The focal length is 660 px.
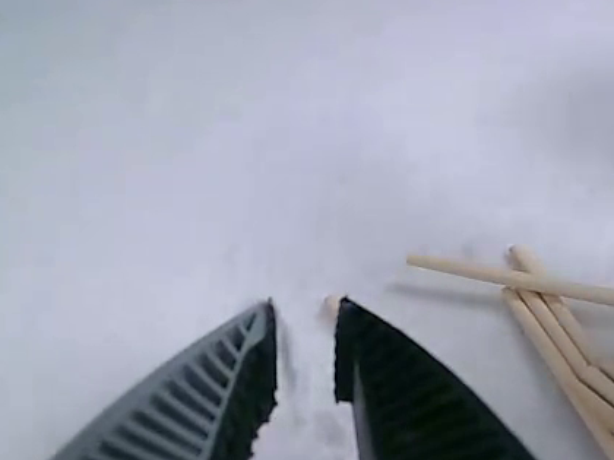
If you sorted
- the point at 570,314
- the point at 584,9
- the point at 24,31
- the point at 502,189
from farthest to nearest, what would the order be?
the point at 24,31 > the point at 584,9 > the point at 502,189 > the point at 570,314

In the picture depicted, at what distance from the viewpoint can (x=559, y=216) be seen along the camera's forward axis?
0.250 m

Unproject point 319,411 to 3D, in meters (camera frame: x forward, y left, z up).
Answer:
(0.215, -0.004, -0.058)

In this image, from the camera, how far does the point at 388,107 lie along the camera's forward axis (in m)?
0.318

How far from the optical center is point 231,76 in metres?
0.365

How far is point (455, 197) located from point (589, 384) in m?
0.094

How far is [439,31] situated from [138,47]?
18.6cm

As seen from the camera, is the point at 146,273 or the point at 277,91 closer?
the point at 146,273

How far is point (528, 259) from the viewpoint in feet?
0.774

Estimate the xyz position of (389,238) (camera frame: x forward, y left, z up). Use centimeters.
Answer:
(26.2, -3.3, -0.3)

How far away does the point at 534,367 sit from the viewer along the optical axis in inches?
8.35

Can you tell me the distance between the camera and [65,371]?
25.2cm

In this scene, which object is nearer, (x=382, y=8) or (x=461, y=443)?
(x=461, y=443)

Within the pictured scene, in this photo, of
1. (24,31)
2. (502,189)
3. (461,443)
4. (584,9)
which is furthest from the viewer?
(24,31)

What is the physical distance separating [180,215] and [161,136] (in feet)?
0.207

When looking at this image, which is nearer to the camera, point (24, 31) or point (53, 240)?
point (53, 240)

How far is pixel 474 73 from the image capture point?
321 mm

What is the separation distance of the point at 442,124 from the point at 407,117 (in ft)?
0.059

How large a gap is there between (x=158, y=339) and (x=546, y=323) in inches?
5.47

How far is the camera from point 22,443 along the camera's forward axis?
0.772 feet

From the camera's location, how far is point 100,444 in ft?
0.308

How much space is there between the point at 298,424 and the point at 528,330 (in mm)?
80

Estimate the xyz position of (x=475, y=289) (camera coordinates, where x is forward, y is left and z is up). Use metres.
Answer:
(0.236, -0.060, -0.021)
